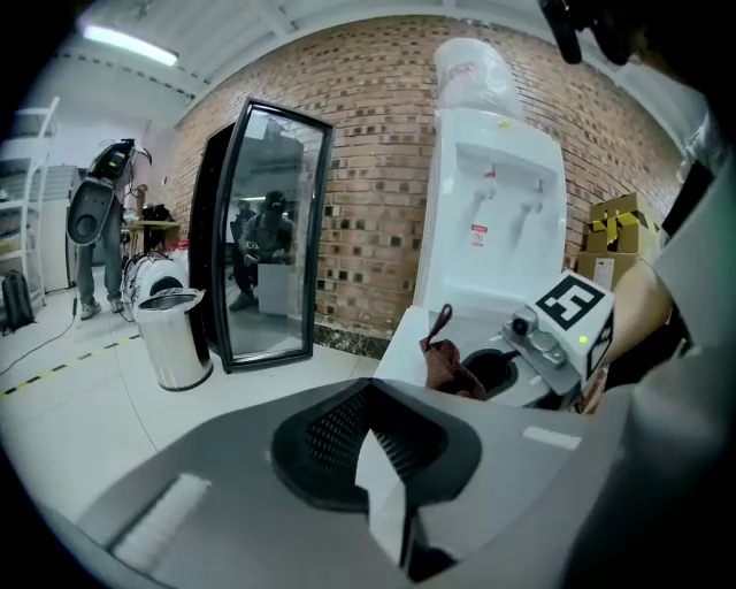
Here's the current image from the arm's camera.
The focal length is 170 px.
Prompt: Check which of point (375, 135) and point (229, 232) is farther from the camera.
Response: point (375, 135)

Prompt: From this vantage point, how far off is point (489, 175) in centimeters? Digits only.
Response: 24.8

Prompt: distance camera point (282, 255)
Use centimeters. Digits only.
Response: 61.3

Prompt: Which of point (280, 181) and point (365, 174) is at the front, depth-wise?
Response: point (280, 181)

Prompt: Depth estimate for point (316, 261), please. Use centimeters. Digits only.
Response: 66.7

